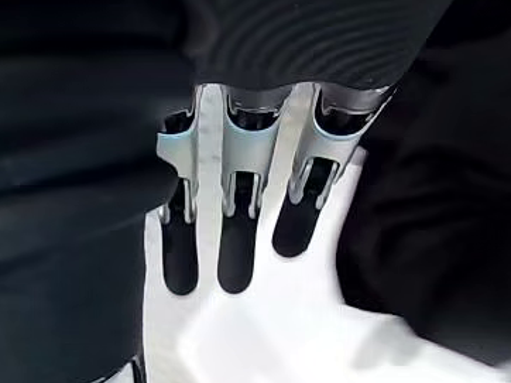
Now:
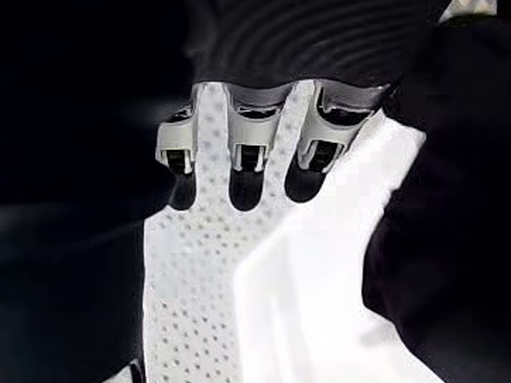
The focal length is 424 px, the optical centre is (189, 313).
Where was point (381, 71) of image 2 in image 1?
on the gripper
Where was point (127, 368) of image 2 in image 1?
on the gripper
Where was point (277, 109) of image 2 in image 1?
on the gripper
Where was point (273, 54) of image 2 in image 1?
on the gripper
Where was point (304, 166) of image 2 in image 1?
on the gripper
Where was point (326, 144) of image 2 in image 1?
on the gripper
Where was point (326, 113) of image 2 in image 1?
on the gripper
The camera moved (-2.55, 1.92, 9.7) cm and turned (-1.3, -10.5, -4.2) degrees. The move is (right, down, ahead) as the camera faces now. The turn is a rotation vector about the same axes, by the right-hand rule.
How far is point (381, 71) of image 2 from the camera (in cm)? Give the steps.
Match in image 1: it moves with the camera, so can't triangulate
Estimated depth ≈ 7.9 cm
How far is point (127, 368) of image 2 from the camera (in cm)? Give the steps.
Match in image 1: it moves with the camera, so can't triangulate
Estimated depth ≈ 7.0 cm
